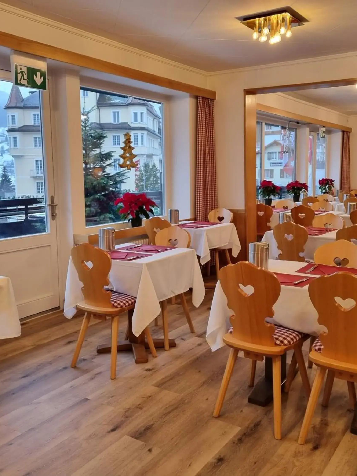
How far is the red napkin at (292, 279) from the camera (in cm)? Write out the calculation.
Opposite edges: (274, 273), (315, 277)
Real span ~ 23.1 cm
Apparent span = sqrt((315 - 274)**2 + (277 - 273)**2) = 41 px
Focal length ~ 470 px
Depth = focal length * real span / apparent span = 470 * 23.1 / 41 = 264.8 cm
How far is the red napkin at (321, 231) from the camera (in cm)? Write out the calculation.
Opposite edges: (306, 227), (336, 229)
Real span ~ 29.8 cm
Apparent span = sqrt((336 - 306)**2 + (229 - 227)**2) = 30 px
Depth = focal length * real span / apparent span = 470 * 29.8 / 30 = 466.9 cm
